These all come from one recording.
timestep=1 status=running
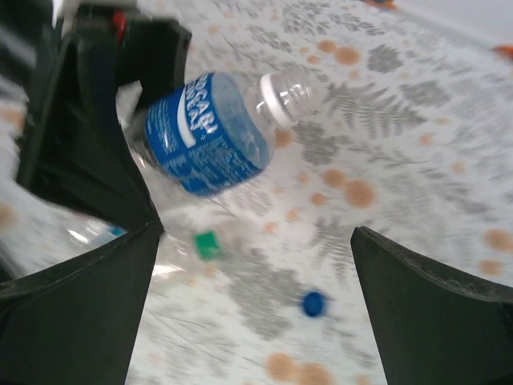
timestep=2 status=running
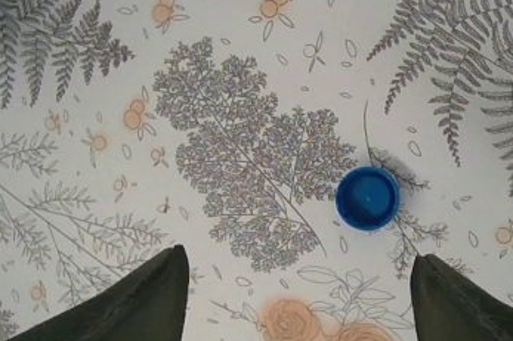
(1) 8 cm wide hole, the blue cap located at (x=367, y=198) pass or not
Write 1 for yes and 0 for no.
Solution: 1
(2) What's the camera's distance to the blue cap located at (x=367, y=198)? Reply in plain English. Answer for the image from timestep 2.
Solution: That's 28.7 cm.
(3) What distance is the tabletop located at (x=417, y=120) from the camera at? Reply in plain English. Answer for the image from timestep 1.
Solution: I'd estimate 46.9 cm.
